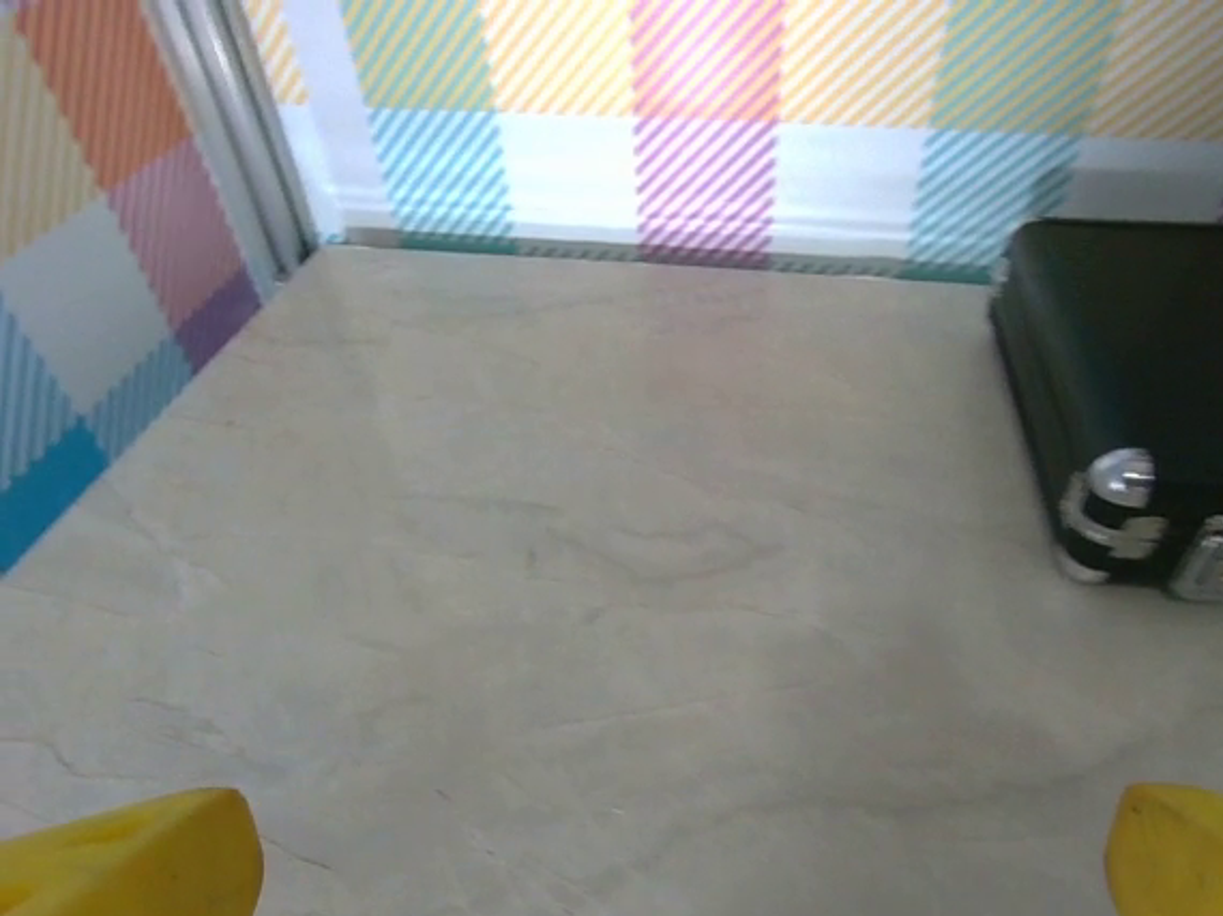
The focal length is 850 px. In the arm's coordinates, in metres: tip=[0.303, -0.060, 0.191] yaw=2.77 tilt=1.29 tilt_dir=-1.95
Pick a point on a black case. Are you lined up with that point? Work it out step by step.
Black case: pixel (1189, 363)
Where the gripper would land if it went straight down: below the picture
Offset right in the picture ~ 0.209 m
Offset up in the picture ~ 0.243 m
Picture right, in the arm's axes = (cos(yaw), sin(yaw)) = (cos(2.77), sin(2.77)) = (-0.932, 0.363)
Picture up, in the arm's axes = (-sin(yaw), cos(yaw)) = (-0.363, -0.932)
Move = offset right * picture right + offset up * picture up = 0.209 * (-0.932, 0.363) + 0.243 * (-0.363, -0.932) = (-0.283, -0.151) m
New position = tip + move = (0.303, -0.060) + (-0.283, -0.151) = (0.020, -0.211) m
Distance to move = sqrt((-0.283)**2 + (-0.151)**2) = 0.321 m
Lined up (within 0.02 m)? 0.321 >= 0.02, so no
